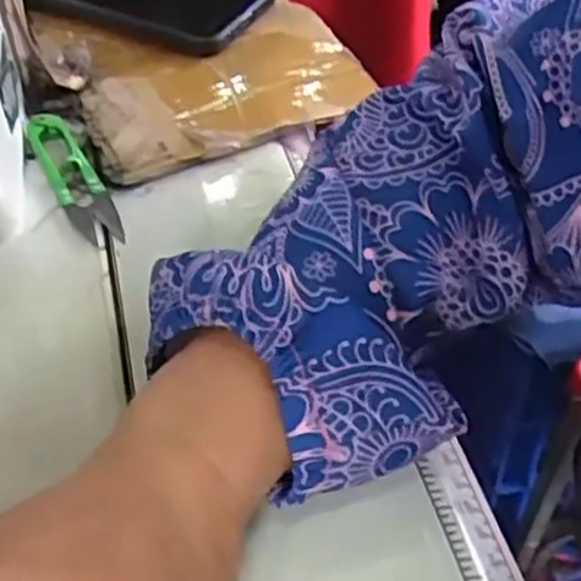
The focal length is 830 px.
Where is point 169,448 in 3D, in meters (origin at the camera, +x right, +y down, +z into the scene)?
(-0.036, 0.046, 0.245)

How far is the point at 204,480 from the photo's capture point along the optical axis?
0.24 m

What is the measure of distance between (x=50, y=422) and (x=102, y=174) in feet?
0.46

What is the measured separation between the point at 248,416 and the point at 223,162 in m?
0.19

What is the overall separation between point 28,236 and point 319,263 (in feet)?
0.53

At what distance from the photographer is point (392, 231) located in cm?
30.0

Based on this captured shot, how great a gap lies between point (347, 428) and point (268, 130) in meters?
0.20

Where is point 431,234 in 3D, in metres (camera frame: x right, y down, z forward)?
(0.051, -0.021, 0.303)

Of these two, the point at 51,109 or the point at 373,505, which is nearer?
the point at 373,505

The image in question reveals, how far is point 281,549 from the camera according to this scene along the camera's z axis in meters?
0.27

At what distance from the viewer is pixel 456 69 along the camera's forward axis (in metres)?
0.31

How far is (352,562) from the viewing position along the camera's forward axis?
26.9 centimetres

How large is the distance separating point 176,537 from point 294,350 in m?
0.07

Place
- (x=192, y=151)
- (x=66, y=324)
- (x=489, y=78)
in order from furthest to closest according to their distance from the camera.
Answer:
(x=192, y=151), (x=66, y=324), (x=489, y=78)

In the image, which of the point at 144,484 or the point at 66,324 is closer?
the point at 144,484

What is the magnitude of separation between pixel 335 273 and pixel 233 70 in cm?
21.4

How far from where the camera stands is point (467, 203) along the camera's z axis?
0.31 m

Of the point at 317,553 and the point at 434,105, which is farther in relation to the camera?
the point at 434,105

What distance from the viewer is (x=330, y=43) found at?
46.5cm

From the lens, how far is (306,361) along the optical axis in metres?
0.26

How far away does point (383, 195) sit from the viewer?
1.004 feet

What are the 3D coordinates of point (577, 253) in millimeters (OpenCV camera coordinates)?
(102, -13, 300)

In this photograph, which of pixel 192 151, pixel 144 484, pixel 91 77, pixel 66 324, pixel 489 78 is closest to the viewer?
pixel 144 484
